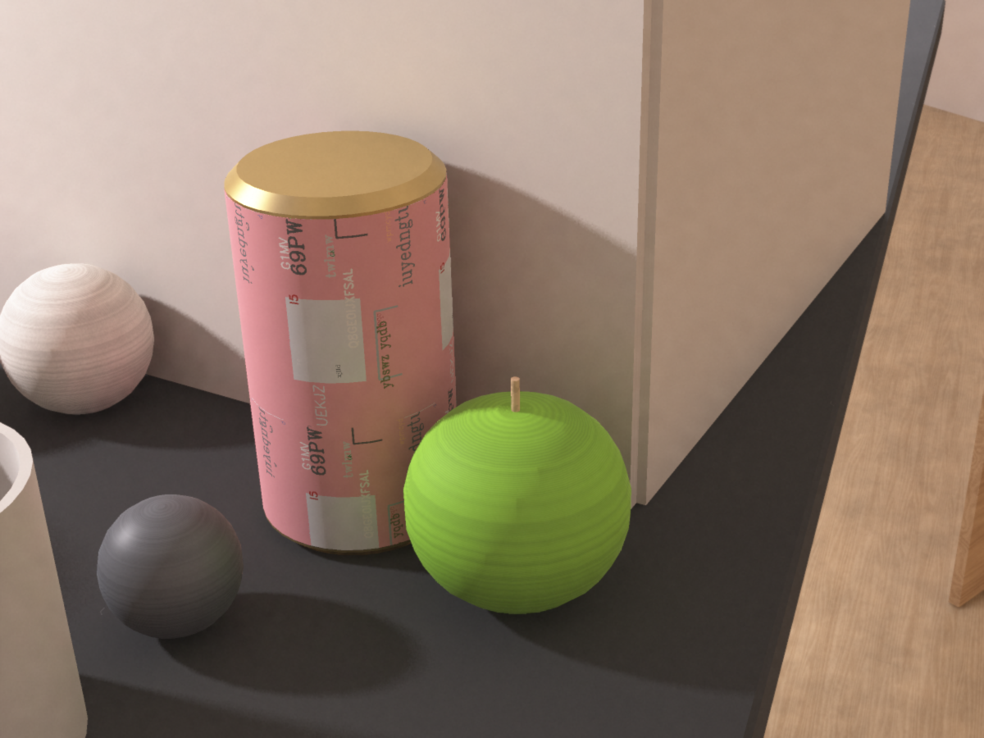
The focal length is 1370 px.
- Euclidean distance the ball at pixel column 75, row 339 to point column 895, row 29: 15.1 inches
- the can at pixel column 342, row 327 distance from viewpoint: 15.6 inches
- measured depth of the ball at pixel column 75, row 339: 19.3 inches
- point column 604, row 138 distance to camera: 15.8 inches
